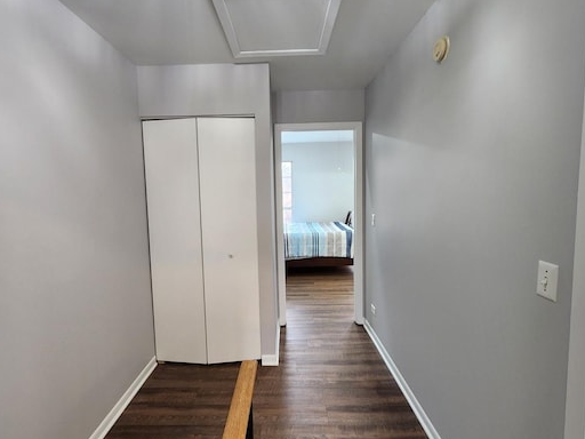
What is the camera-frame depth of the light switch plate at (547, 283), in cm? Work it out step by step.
Edge pixels: (548, 262), (545, 298)
Physical span parallel to the image plane ≈ 11.7 cm
Span in the image = √((548 − 545)² + (298 − 262)²) = 36 px
Focal length ≈ 320 px
Depth = focal length × physical span / span in the image = 320 × 11.7 / 36 = 104.0 cm
